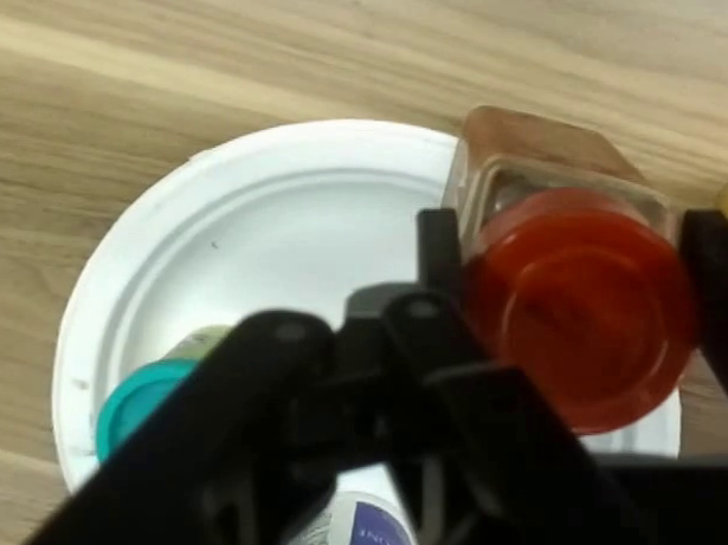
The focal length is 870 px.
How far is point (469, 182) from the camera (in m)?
0.194
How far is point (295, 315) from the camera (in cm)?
12.0
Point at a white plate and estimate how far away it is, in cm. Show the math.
Location: (272, 226)
Endpoints: (53, 372), (440, 133)
Apparent size = √((440 − 53)² + (372 − 133)²) = 455 px
Physical size ≈ 16.0 cm
Depth = focal length × physical size ÷ apparent size = 870 × 16.0 ÷ 455 = 30.6 cm
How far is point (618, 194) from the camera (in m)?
0.177
